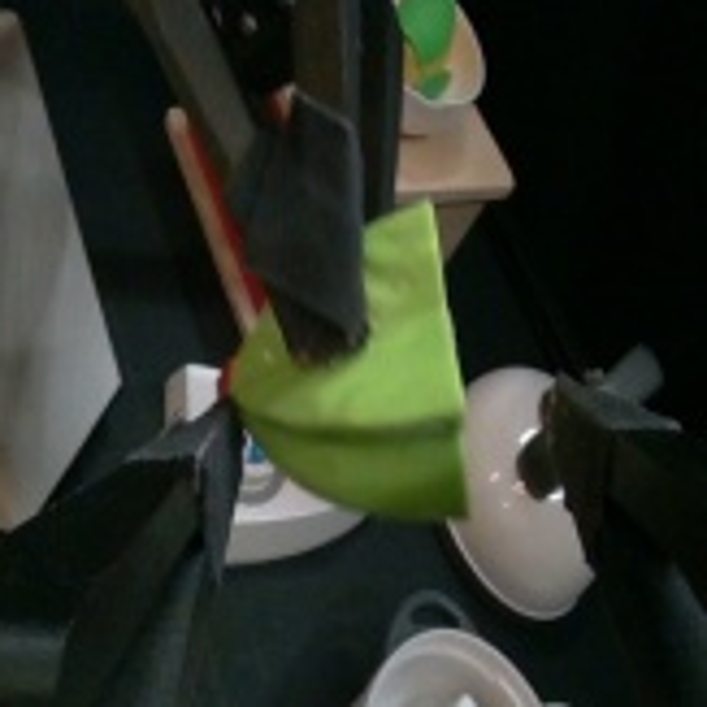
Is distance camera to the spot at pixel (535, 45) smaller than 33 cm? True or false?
False.

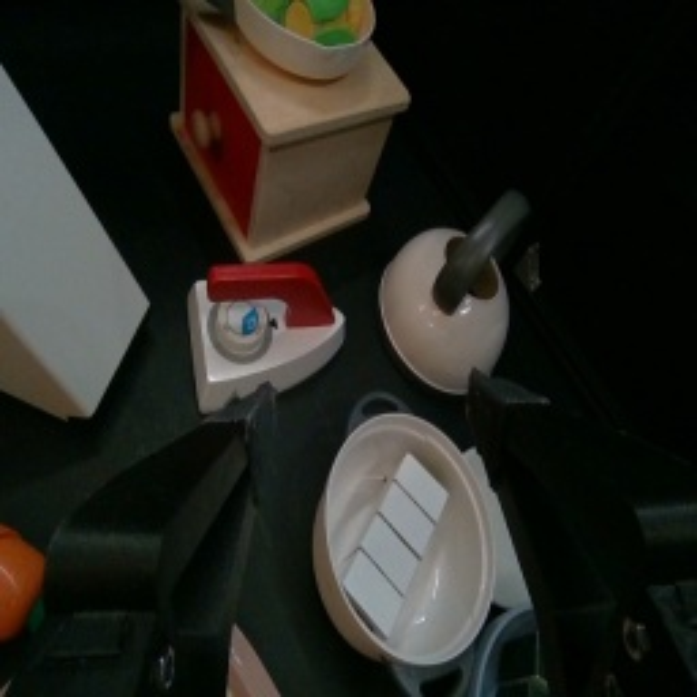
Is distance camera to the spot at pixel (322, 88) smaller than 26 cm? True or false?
False.

